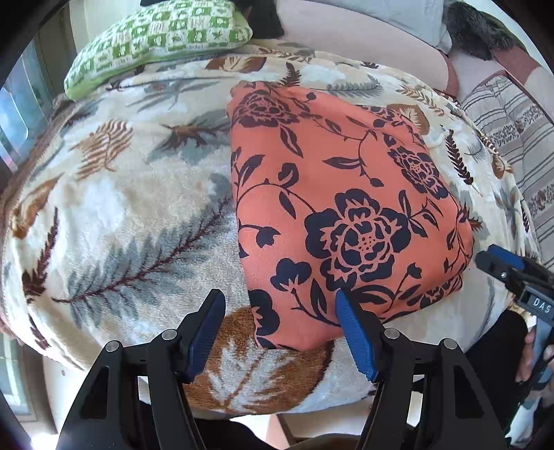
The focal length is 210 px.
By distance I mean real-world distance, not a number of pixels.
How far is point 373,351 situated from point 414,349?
0.018 metres

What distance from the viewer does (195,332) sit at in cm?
7.7

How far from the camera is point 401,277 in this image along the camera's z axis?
0.452ft

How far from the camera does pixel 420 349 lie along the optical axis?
0.212 ft

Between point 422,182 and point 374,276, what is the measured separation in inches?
4.46

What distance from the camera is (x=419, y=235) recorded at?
14.7 cm

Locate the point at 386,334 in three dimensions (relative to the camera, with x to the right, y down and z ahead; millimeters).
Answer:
(45, 42, 74)

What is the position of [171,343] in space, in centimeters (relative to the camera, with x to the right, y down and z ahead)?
(-4.2, 4.3, 6.8)

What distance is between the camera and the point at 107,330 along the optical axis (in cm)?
12.5

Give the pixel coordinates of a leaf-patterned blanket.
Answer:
[114,222]

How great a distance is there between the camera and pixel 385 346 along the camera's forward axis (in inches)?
2.70

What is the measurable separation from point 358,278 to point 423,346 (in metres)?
0.074

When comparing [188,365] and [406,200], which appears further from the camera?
[406,200]

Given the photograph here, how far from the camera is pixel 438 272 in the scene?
143mm

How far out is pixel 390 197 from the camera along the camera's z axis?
0.516ft

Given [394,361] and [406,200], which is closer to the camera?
[394,361]

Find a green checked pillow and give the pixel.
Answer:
(156,38)

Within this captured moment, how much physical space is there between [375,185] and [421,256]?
7.0 cm
